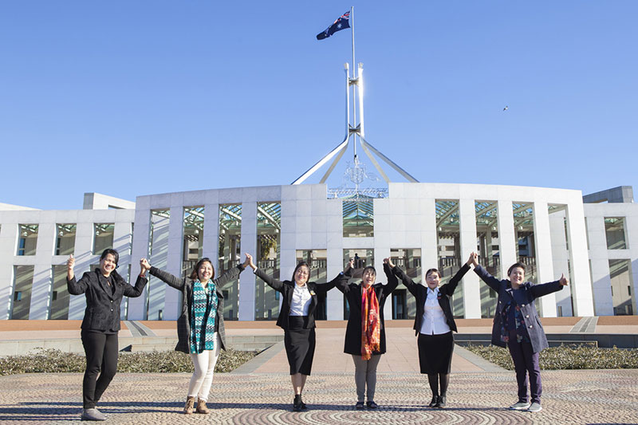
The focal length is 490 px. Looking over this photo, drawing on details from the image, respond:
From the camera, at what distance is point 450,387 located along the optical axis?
670cm

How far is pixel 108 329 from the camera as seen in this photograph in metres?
4.96

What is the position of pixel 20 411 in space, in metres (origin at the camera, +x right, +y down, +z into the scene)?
(-3.17, 2.11, 5.23)

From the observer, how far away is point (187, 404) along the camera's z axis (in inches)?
199

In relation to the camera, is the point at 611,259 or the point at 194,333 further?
the point at 611,259

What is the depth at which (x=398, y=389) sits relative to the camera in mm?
6684

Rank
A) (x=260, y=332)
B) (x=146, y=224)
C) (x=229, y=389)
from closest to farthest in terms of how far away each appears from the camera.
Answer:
1. (x=229, y=389)
2. (x=260, y=332)
3. (x=146, y=224)

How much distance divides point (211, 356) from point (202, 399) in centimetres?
45

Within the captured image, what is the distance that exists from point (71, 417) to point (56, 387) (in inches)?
97.5

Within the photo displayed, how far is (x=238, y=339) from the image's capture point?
14430mm

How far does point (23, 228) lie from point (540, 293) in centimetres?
3955

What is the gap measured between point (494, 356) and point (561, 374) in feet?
9.73

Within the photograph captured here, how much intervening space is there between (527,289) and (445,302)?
0.94 meters

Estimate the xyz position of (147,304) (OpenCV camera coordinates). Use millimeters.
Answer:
(-10774, 5827, 30969)

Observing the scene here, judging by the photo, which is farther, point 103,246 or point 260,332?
point 103,246

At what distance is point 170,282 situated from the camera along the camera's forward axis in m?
5.38

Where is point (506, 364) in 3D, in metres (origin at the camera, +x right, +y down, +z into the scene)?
(3.62, 2.93, 9.51)

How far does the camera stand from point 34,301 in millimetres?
33125

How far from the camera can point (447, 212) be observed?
1245 inches

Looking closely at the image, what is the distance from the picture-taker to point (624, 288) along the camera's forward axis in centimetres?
3681

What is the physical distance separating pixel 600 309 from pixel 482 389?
2974 centimetres

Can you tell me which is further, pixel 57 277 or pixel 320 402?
pixel 57 277

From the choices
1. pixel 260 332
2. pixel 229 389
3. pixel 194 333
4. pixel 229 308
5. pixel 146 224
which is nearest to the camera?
pixel 194 333
